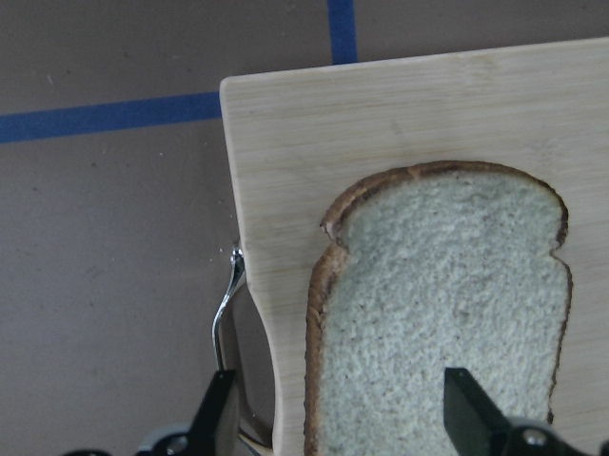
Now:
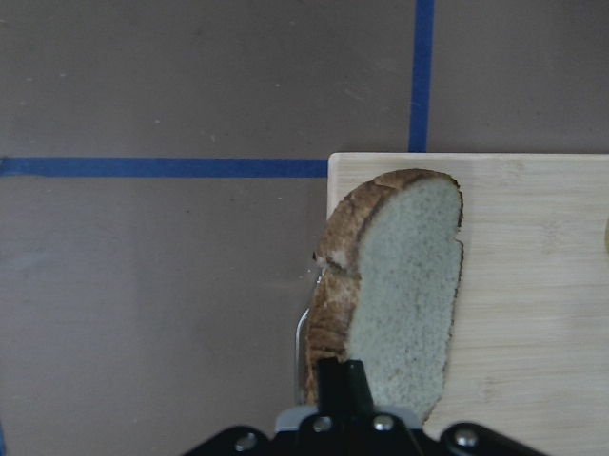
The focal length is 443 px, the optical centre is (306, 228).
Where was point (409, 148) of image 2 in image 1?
[333, 60]
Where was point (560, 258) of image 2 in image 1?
[561, 189]
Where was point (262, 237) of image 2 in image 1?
[147, 212]
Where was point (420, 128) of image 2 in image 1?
[343, 31]
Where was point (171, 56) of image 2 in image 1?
out of view
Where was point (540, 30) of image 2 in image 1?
out of view
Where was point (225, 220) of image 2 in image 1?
[90, 195]
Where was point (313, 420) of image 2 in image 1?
on the gripper
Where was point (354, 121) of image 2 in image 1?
[248, 30]
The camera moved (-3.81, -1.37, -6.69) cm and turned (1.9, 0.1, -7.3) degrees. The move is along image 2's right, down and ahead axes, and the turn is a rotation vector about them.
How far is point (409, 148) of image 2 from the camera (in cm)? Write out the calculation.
In image 1: (333, 60)
Lens distortion: small
Corrected for the turn = (333, 60) rotated by (-1.9, -0.1, 7.3) degrees = (352, 81)
Disparity in y = 81 - 148 = -67 px
Pixels from centre = 81 - 228 = -147 px
Depth = (focal length * move down - pixels from centre * move ahead) / disparity = (443 * (-1.37) - (-147) * (-6.69)) / (-67) = (-606.91 - 983.43) / (-67) = -1590.34 / (-67) = 23.7 cm
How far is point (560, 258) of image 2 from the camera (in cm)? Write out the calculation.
In image 1: (561, 189)
Lens distortion: small
Corrected for the turn = (561, 189) rotated by (-1.9, -0.1, 7.3) degrees = (562, 236)
Disparity in y = 236 - 258 = -22 px
Pixels from centre = 236 - 228 = 8 px
Depth = (focal length * move down - pixels from centre * move ahead) / disparity = (443 * (-1.37) - 8 * (-6.69)) / (-22) = (-606.91 - (-53.52)) / (-22) = -553.39 / (-22) = 25.2 cm
